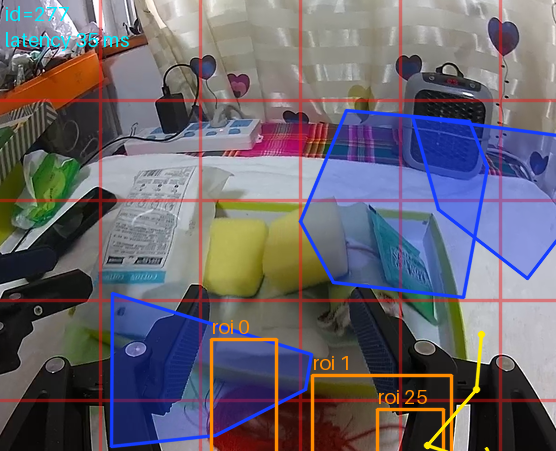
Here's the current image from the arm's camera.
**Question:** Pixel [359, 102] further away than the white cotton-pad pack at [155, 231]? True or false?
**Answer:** true

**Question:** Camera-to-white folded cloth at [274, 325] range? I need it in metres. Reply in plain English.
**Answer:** From the lens, the white folded cloth at [274, 325] is about 0.173 metres away.

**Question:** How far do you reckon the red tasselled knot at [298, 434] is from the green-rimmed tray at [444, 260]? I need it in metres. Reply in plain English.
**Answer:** The red tasselled knot at [298, 434] and the green-rimmed tray at [444, 260] are 0.159 metres apart.

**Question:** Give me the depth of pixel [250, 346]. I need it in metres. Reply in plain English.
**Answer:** Pixel [250, 346] appears at a camera distance of 0.169 metres.

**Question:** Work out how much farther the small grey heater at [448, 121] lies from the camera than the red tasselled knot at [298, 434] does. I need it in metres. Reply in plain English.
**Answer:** With the red tasselled knot at [298, 434] set to zero depth, the small grey heater at [448, 121] sits at 0.155 metres.

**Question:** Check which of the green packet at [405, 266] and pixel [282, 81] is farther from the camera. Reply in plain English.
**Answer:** Of the green packet at [405, 266] and pixel [282, 81], the one with the larger depth is pixel [282, 81].

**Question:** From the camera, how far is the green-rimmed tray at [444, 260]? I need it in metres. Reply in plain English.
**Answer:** In this image, the depth of the green-rimmed tray at [444, 260] is roughly 0.194 metres.

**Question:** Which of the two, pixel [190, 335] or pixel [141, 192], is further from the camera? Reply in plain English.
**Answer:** When pixel [190, 335] and pixel [141, 192] are compared by camera distance, the farther is pixel [141, 192].

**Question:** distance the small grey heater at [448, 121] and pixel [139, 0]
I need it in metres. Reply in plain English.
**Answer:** The 3D distance between the small grey heater at [448, 121] and pixel [139, 0] comes to 0.540 metres.

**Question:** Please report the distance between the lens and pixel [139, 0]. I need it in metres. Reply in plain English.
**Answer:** From the lens, pixel [139, 0] is about 0.361 metres away.

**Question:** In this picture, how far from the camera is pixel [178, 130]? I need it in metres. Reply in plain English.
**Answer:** Seen from the camera, pixel [178, 130] lies at a depth of 0.474 metres.

